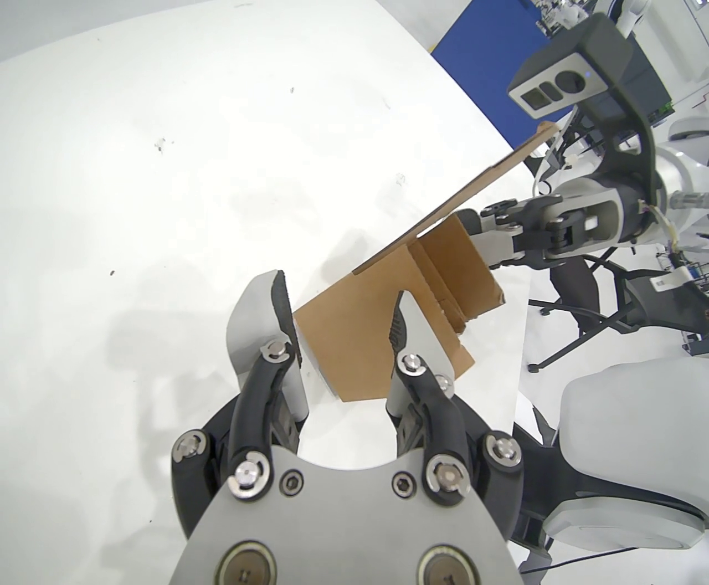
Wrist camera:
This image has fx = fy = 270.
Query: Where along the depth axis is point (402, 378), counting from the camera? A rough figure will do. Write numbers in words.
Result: nine centimetres
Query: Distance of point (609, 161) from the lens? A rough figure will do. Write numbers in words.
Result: nineteen centimetres
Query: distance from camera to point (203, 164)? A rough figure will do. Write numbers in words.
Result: twenty-two centimetres
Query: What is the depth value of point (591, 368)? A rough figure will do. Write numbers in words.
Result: two hundred one centimetres
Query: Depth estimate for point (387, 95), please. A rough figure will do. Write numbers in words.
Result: forty centimetres
